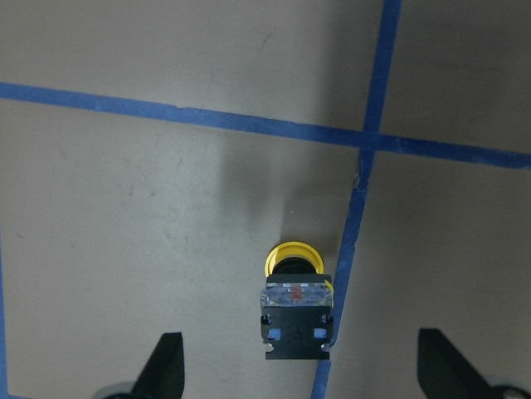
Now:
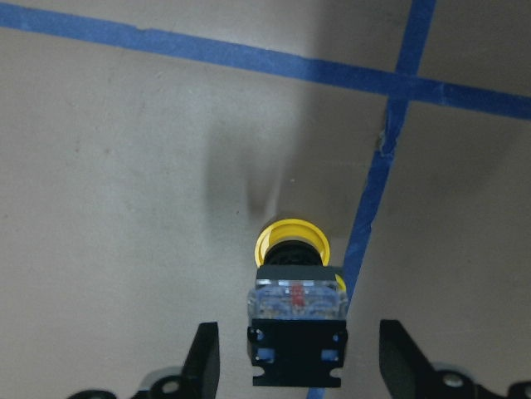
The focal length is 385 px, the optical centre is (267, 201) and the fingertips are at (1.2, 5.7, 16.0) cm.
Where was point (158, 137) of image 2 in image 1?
[191, 183]
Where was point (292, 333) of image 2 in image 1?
[291, 316]
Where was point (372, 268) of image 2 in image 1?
[357, 280]
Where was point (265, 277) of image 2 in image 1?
[272, 281]
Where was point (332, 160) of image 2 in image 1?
[321, 196]
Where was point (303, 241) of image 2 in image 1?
[302, 258]
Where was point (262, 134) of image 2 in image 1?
[268, 178]
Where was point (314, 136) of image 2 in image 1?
[306, 178]
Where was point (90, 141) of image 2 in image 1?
[141, 187]
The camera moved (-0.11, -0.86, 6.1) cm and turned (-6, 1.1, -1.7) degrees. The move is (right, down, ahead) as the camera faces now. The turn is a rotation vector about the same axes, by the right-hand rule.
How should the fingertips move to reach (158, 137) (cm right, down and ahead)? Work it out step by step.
Match in image 1: (191, 183)
Lens distortion: small
Without the rotation = (191, 183) rotated by (6, -1.1, 1.7) degrees = (184, 140)
Parallax in x = 184 - 158 = 26 px
Pixels from centre = 184 - 267 = -83 px
Depth = (focal length * move right - pixels from centre * move ahead) / parallax = (385 * (-0.11) - (-83) * 6.1) / 26 = (-42.35 - (-506.3)) / 26 = 463.95 / 26 = 17.8 cm
Right of the camera = (x - centre x) * depth / focal length = (158 - 267) * 17.8 / 385 = -5.0 cm
Down from the camera = (y - centre y) * depth / focal length = (137 - 201) * 17.8 / 385 = -3.0 cm
Offset = (right, down, depth) - fingertips = (-5.0, -3.0, 17.8) - (1.2, 5.7, 16.0) = (-6.2, -8.7, 1.8) cm
Between the fingers? no
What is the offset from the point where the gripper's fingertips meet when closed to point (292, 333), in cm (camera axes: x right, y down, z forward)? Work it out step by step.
Match in image 1: (291, 316)
Lens distortion: small
Without the rotation = (291, 316) rotated by (6, -1.1, 1.7) degrees = (280, 274)
Parallax in y = 274 - 333 = -59 px
Pixels from centre = 274 - 201 = 73 px
Depth = (focal length * move down - pixels from centre * move ahead) / parallax = (385 * (-0.86) - 73 * 6.1) / (-59) = (-331.1 - 445.3) / (-59) = -776.4 / (-59) = 13.2 cm
Right of the camera = (x - centre x) * depth / focal length = (292 - 267) * 13.2 / 385 = 0.9 cm
Down from the camera = (y - centre y) * depth / focal length = (333 - 201) * 13.2 / 385 = 4.5 cm
Offset = (right, down, depth) - fingertips = (0.9, 4.5, 13.2) - (1.2, 5.7, 16.0) = (-0.3, -1.2, -2.8) cm
Between the fingers? maybe
